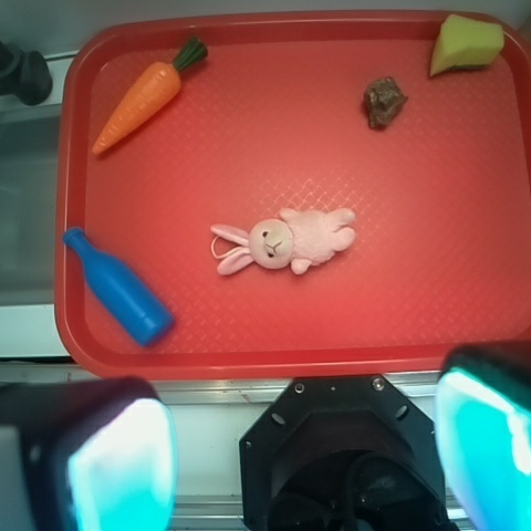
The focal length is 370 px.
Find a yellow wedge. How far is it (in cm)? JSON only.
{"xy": [467, 45], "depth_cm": 29.6}
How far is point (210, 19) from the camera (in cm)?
30.6
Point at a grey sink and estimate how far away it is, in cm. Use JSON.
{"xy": [11, 211], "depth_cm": 29.8}
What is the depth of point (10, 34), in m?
0.29
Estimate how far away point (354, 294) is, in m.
0.30
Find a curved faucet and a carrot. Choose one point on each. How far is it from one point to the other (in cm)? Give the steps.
Curved faucet: pixel (6, 72), depth ≈ 27.6 cm
Carrot: pixel (144, 93), depth ≈ 29.1 cm
Offset in the image plane ≈ 12.2 cm
Depth offset = 29.1 − 27.6 = 1.5 cm
Total distance = √(offset in the image plane² + depth offset²) = √(12.2² + 1.5²) = 12.3 cm
